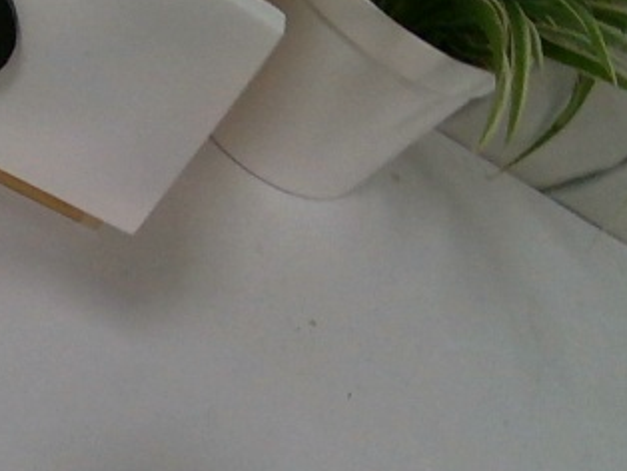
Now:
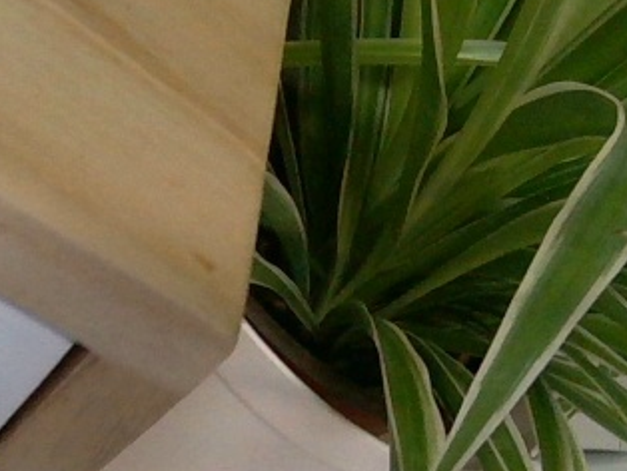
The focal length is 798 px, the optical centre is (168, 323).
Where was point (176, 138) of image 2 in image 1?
out of view
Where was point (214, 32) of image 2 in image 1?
out of view
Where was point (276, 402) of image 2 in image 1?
[360, 26]
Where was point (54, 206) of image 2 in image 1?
out of view
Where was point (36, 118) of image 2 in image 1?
out of view
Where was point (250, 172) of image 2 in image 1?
out of view
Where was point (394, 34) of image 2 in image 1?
out of view
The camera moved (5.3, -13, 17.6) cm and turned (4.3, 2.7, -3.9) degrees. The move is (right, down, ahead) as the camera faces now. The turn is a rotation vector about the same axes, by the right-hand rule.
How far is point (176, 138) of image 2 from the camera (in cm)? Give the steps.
In image 1: out of view, so can't triangulate
Depth by eye ≈ 9.2 cm
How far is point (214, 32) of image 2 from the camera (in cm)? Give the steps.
In image 1: out of view, so can't triangulate
Depth by eye ≈ 11.3 cm
